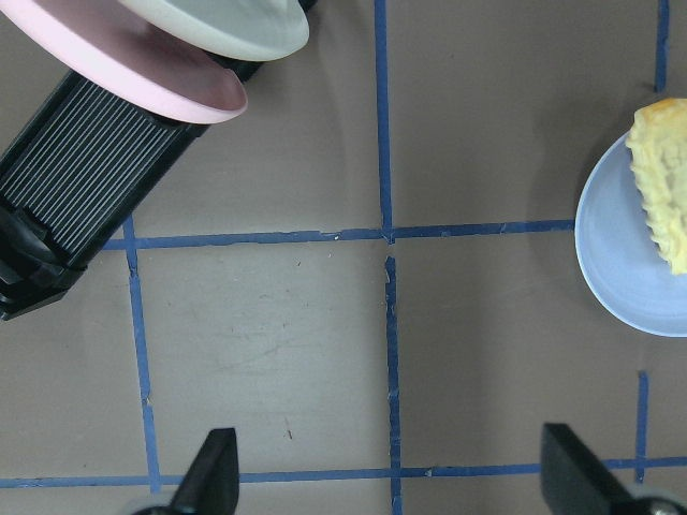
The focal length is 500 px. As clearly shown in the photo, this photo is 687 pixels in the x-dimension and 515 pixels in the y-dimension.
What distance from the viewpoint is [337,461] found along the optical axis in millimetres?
494

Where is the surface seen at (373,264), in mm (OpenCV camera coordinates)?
(25, 5, 465)

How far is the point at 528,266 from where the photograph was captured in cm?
46.4

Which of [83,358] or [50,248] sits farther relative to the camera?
[83,358]

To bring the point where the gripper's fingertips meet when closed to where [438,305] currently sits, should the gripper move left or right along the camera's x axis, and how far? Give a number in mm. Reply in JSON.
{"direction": "right", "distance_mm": 75}

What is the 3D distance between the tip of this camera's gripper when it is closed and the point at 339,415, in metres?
0.341

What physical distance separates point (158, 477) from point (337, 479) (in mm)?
180

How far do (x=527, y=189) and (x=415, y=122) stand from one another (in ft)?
0.389

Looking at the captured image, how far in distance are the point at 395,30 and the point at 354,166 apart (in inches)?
4.82

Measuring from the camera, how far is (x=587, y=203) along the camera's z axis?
1.428 ft

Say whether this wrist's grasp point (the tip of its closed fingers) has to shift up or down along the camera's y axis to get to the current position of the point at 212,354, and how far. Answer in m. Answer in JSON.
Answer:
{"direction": "down", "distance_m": 0.034}

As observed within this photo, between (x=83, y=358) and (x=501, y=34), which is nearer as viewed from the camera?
(x=501, y=34)

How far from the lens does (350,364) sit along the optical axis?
0.479 m

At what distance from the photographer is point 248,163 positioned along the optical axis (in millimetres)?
453

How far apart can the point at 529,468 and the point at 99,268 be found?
0.459m

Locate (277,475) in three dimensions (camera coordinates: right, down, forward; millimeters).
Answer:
(-69, 216, 497)

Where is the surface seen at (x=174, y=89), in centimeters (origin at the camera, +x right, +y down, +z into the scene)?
(-10.4, -10.3, 30.3)

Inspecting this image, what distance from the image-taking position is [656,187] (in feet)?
1.322

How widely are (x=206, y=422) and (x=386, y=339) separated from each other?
0.196 meters

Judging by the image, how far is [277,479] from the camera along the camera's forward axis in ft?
1.633

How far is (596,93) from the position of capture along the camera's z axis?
0.441 m

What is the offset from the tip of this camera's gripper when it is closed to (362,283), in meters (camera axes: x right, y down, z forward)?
(0.003, -0.035, 0.308)

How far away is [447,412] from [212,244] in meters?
0.278

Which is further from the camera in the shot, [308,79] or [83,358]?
[83,358]

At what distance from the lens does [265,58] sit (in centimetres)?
33.8
